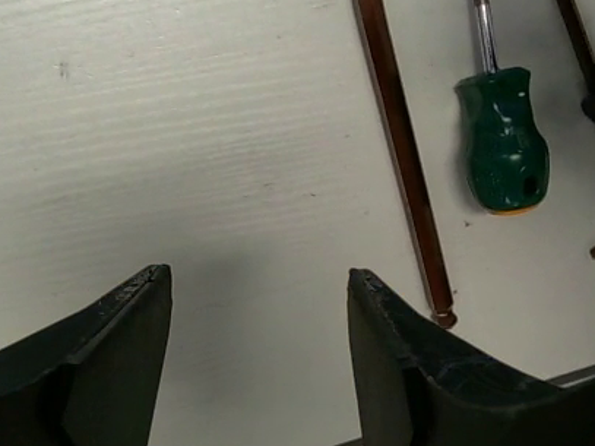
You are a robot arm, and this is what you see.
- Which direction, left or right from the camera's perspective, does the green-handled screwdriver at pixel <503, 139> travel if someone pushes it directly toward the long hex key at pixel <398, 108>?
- left
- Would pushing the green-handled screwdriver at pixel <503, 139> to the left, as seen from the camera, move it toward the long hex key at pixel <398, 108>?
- yes
